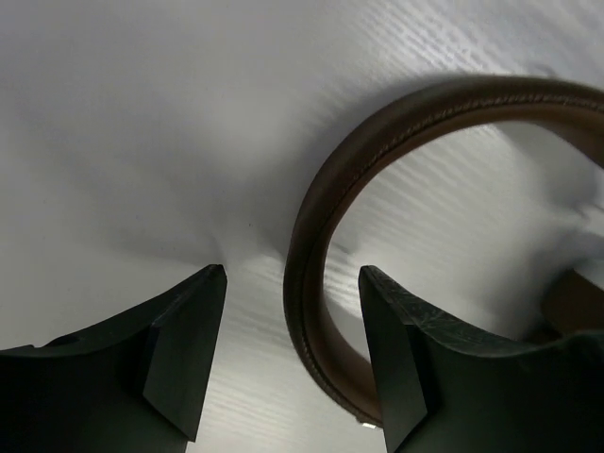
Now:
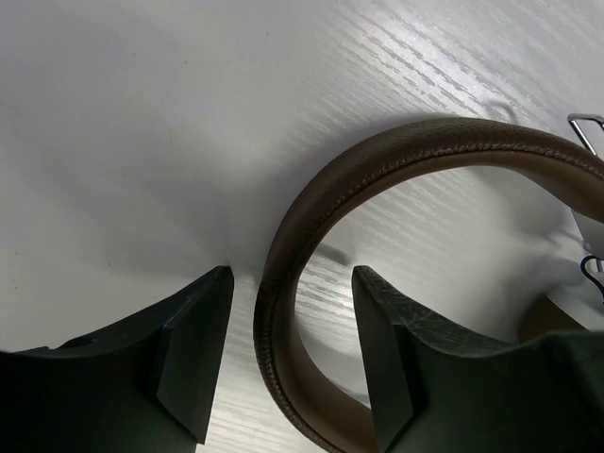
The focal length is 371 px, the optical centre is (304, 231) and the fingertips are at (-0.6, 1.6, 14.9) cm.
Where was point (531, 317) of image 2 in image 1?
[557, 291]
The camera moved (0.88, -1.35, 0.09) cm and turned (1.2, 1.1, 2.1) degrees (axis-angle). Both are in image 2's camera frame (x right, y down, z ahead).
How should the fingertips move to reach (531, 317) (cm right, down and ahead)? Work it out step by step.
Match in image 1: (557, 291)
Lens distortion: small
With the camera's turn undone = (557, 291) rotated by (-1.2, -1.1, -2.1) degrees = (550, 289)
Shift in y = 289 − 317 = -28 px
Pixels from centre = 289 − 231 = 58 px
Depth = (focal length × move down − pixels from centre × move ahead) / shift = (371 × (-1.35) − 58 × 0.09) / (-28) = (-500.85 − 5.22) / (-28) = -506.07 / (-28) = 18.1 cm
Right of the camera = (x − centre x) × depth / focal length = (531 − 304) × 18.1 / 371 = 11.1 cm
Down from the camera = (y − centre y) × depth / focal length = (317 − 231) × 18.1 / 371 = 4.2 cm
From the fingertips = (right, down, depth) − fingertips = (11.1, 4.2, 18.1) − (-0.6, 1.6, 14.9) = (11.7, 2.6, 3.2) cm
Would the fingertips close on that exact spot? no
